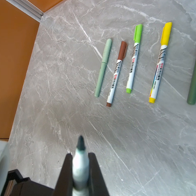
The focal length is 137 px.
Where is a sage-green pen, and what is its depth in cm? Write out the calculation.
Pixel: (103, 67)
Edges: (96, 96), (109, 38)
Size in pixels = sqrt((109 - 96)^2 + (96 - 38)^2) = 59 px
Physical size: about 14.0 cm
Depth = focal length * physical size / size in pixels = 137 * 14.0 / 59 = 32.5 cm
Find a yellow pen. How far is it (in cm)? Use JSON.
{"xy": [160, 63], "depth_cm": 24.4}
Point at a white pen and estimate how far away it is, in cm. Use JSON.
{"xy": [80, 167], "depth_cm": 7.6}
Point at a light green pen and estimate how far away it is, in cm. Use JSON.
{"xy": [133, 59], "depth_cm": 28.2}
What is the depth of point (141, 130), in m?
0.246
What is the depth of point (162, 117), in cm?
22.9
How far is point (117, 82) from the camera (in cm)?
30.6
